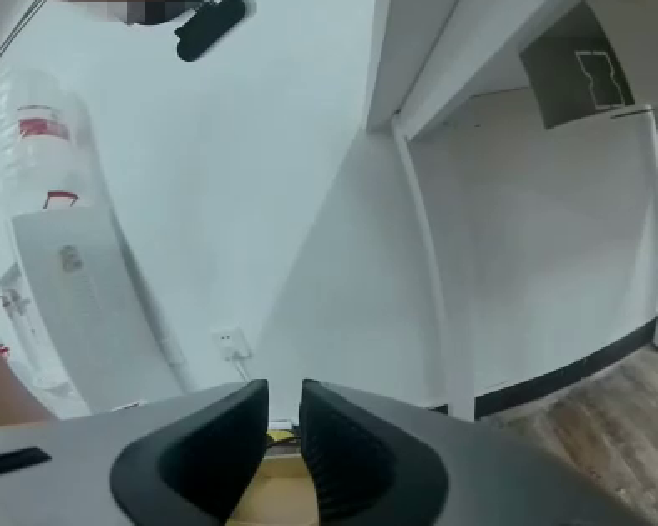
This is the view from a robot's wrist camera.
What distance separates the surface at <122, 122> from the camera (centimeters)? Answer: I'd estimate 49.7 cm.
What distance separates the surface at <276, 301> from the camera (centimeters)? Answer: I'd estimate 56.7 cm.
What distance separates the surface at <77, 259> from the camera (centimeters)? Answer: I'd estimate 43.7 cm.
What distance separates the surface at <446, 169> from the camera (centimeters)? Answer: I'd estimate 39.9 cm.
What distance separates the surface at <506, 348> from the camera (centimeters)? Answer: I'd estimate 54.0 cm.
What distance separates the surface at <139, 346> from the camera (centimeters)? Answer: I'd estimate 56.9 cm.
